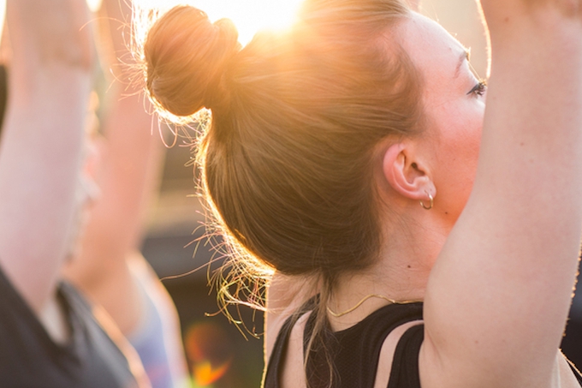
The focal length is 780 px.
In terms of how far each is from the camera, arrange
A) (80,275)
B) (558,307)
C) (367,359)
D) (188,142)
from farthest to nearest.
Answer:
(80,275) > (188,142) > (367,359) > (558,307)

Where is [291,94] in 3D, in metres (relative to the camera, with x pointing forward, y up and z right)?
(1.20, 0.15, 0.00)

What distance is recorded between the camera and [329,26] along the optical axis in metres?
1.22

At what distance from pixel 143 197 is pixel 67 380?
2.33 ft

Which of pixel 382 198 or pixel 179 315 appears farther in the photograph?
pixel 179 315

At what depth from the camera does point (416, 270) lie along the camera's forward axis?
1.24 metres

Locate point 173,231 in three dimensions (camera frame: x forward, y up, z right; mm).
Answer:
(6569, -321, -1002)

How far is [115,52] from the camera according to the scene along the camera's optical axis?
210 centimetres

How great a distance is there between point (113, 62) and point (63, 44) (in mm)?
654

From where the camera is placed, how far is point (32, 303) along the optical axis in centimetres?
173

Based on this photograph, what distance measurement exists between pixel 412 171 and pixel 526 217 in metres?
0.31

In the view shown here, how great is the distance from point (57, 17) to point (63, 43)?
0.20 ft

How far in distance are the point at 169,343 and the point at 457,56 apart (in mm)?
1576

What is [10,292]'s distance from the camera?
1.69 meters

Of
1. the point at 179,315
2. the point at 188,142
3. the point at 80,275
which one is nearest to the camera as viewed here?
the point at 188,142

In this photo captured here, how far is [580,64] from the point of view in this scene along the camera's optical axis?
0.92m

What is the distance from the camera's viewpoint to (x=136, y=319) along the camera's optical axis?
8.04ft

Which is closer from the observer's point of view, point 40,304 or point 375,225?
point 375,225

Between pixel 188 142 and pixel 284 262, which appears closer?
pixel 284 262

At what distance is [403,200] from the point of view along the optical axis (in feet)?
4.02

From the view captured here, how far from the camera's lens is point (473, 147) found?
1.19 m

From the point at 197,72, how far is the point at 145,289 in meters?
1.35

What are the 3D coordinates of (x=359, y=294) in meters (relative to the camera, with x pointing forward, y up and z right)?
(1.25, -0.16, 0.11)
